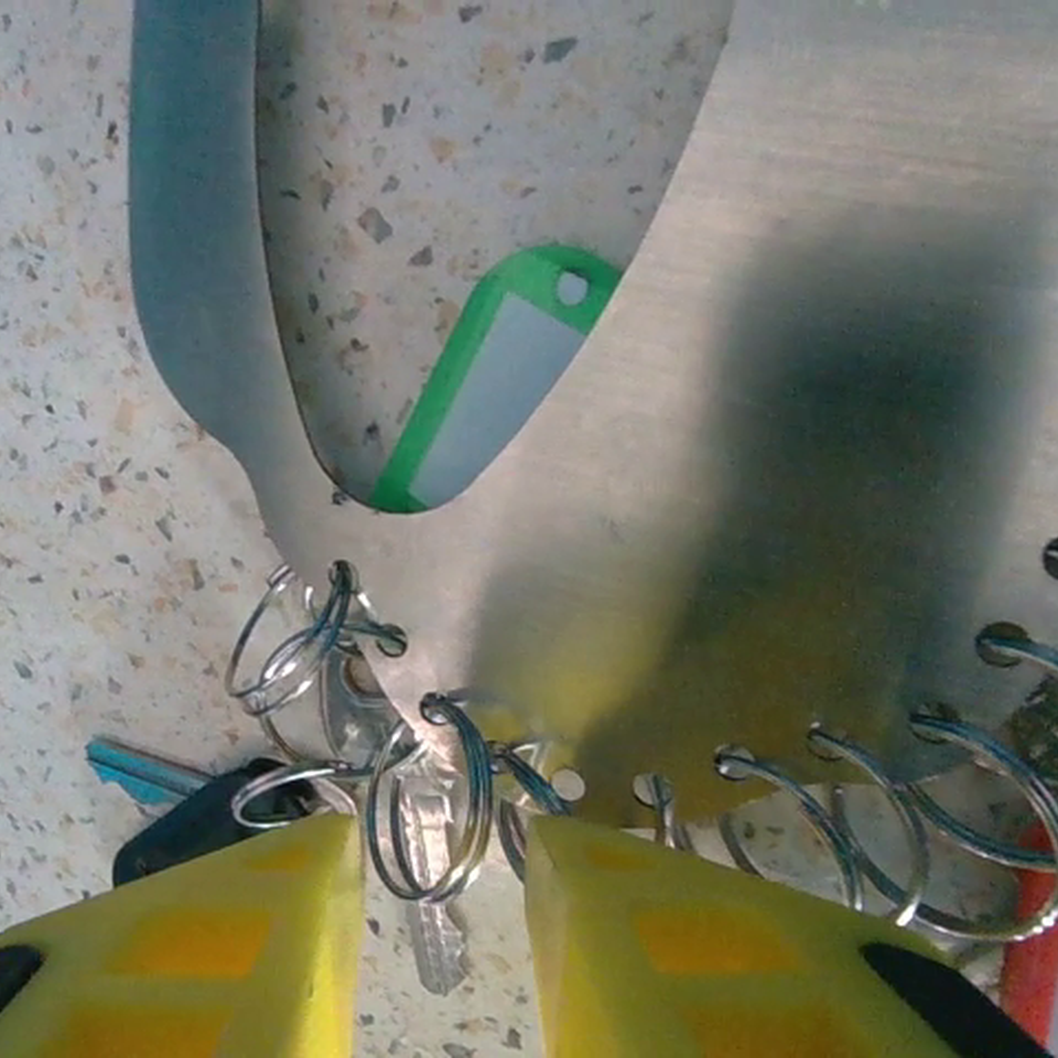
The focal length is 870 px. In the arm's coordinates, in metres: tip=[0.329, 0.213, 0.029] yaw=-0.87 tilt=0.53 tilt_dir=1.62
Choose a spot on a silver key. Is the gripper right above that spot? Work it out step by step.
Silver key: pixel (435, 937)
Going straight down, the gripper lands at: (484, 812)
Error right in the picture ≈ -0.011 m
Error up in the picture ≈ -0.025 m
Picture right, in the arm's axes = (cos(yaw), sin(yaw)) = (cos(-0.87), sin(-0.87)) = (0.645, -0.764)
Picture up, in the arm's axes = (-sin(yaw), cos(yaw)) = (0.764, 0.645)
Move = error right · picture right + error up · picture up = -0.011 · (0.645, -0.764) + (-0.025) · (0.764, 0.645) = (-0.026, -0.008) m
Target = tip + move = (0.329, 0.213) + (-0.026, -0.008) = (0.303, 0.205) m
Length of the move = √((-0.026)² + (-0.008)²) = 0.027 m
Lined up (within 0.02 m)? 0.027 ≥ 0.02, so no
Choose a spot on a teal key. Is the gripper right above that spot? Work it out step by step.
Teal key: pixel (144, 768)
Going straight down, the gripper lands at: (484, 812)
Error right in the picture ≈ -0.062 m
Error up in the picture ≈ -0.008 m, ignoring height (the point only appears above the landing spot because of the viewpoint)
Picture right, in the arm's axes = (cos(yaw), sin(yaw)) = (cos(-0.87), sin(-0.87)) = (0.645, -0.764)
Picture up, in the arm's axes = (-sin(yaw), cos(yaw)) = (0.764, 0.645)
Move = error right · picture right + error up · picture up = -0.062 · (0.645, -0.764) + (-0.008) · (0.764, 0.645) = (-0.046, 0.042) m
Target = tip + move = (0.329, 0.213) + (-0.046, 0.042) = (0.283, 0.255) m
Length of the move = √((-0.046)² + 0.042²) = 0.062 m
Lined up (within 0.02 m)? 0.062 ≥ 0.02, so no
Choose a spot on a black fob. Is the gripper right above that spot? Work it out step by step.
Black fob: pixel (197, 818)
Going straight down, the gripper lands at: (484, 812)
Error right in the picture ≈ -0.045 m
Error up in the picture ≈ -0.009 m
Picture right, in the arm's axes = (cos(yaw), sin(yaw)) = (cos(-0.87), sin(-0.87)) = (0.645, -0.764)
Picture up, in the arm's axes = (-sin(yaw), cos(yaw)) = (0.764, 0.645)
Move = error right · picture right + error up · picture up = -0.045 · (0.645, -0.764) + (-0.009) · (0.764, 0.645) = (-0.036, 0.029) m
Target = tip + move = (0.329, 0.213) + (-0.036, 0.029) = (0.293, 0.242) m
Length of the move = √((-0.036)² + 0.029²) = 0.046 m
Lined up (within 0.02 m)? 0.046 ≥ 0.02, so no
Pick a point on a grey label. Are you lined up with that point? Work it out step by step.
Grey label: pixel (494, 386)
Going straight down, the gripper lands at: (484, 812)
Error right in the picture ≈ 0.001 m
Error up in the picture ≈ 0.050 m
Picture right, in the arm's axes = (cos(yaw), sin(yaw)) = (cos(-0.87), sin(-0.87)) = (0.645, -0.764)
Picture up, in the arm's axes = (-sin(yaw), cos(yaw)) = (0.764, 0.645)
Move = error right · picture right + error up · picture up = 0.001 · (0.645, -0.764) + 0.050 · (0.764, 0.645) = (0.039, 0.031) m
Target = tip + move = (0.329, 0.213) + (0.039, 0.031) = (0.368, 0.244) m
Length of the move = √(0.039² + 0.031²) = 0.050 m
Lined up (within 0.02 m)? 0.050 ≥ 0.02, so no
